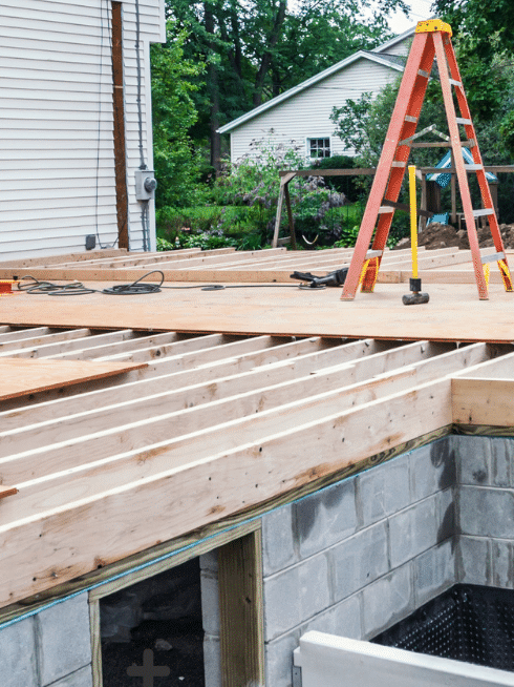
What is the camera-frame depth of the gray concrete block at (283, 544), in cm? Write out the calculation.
Edges: (294, 502), (265, 577)
True size across the line of sight ≈ 25.8 cm
Apparent size = √((294 - 265)² + (577 - 502)²) = 80 px
Focal length ≈ 1050 px
Depth = focal length × true size / apparent size = 1050 × 25.8 / 80 = 338.6 cm
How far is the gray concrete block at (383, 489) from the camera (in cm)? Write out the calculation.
Edges: (410, 453), (358, 525)
True size across the line of sight ≈ 32.6 cm
Apparent size = √((410 - 358)² + (525 - 453)²) = 89 px
Depth = focal length × true size / apparent size = 1050 × 32.6 / 89 = 384.6 cm
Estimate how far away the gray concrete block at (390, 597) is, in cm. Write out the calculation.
Edges: (409, 565), (359, 637)
True size across the line of sight ≈ 32.3 cm
Apparent size = √((409 - 359)² + (637 - 565)²) = 88 px
Depth = focal length × true size / apparent size = 1050 × 32.3 / 88 = 385.4 cm
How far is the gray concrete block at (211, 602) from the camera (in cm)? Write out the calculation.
Edges: (206, 553), (210, 640)
True size across the line of sight ≈ 28.1 cm
Apparent size = √((210 - 206)² + (640 - 553)²) = 87 px
Depth = focal length × true size / apparent size = 1050 × 28.1 / 87 = 339.1 cm
